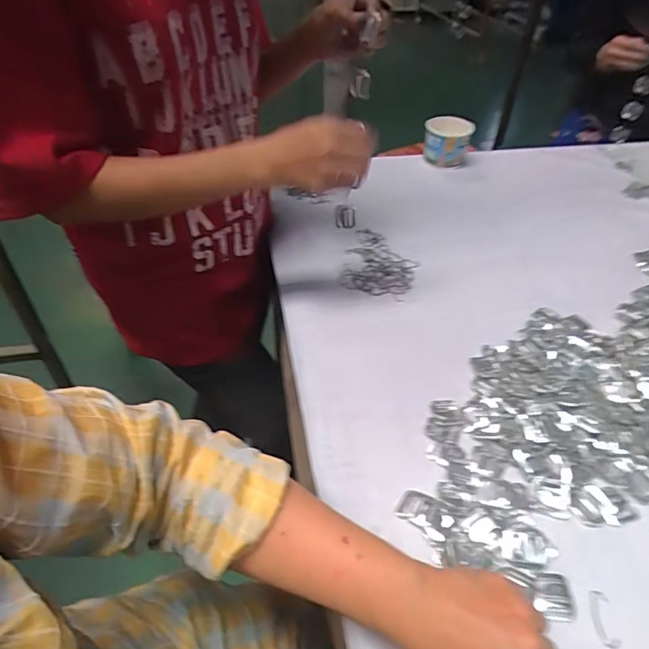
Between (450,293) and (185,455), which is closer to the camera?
(185,455)

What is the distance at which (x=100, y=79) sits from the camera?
461 mm

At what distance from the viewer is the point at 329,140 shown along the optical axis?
0.473 meters

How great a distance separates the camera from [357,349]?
58.1cm

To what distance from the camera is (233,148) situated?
1.585 ft

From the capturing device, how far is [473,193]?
841 mm

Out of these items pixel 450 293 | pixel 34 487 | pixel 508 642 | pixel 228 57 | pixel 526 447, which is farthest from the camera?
pixel 450 293

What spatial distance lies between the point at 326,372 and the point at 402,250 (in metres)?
0.285

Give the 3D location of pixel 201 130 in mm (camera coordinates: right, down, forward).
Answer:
(-144, -228, 550)

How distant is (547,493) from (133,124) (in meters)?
0.566

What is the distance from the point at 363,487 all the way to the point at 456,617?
16.6 centimetres

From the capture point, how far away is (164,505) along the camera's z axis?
31.7 cm

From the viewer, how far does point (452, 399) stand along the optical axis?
532mm

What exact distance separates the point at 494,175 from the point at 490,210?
0.404 feet

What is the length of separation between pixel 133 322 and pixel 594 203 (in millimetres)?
804

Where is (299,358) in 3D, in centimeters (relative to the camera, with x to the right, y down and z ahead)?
(-3.0, 4.1, 57.2)

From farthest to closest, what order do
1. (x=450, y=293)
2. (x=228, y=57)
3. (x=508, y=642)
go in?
(x=450, y=293) > (x=228, y=57) > (x=508, y=642)

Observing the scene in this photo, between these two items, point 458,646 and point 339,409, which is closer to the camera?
point 458,646

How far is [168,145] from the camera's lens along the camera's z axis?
0.517m

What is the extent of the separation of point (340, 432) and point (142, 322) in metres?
0.323

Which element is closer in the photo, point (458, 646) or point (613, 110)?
point (458, 646)

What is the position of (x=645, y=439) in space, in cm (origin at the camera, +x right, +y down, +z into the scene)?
(33.4, 12.0, 48.8)

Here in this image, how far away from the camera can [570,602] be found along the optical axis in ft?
1.281
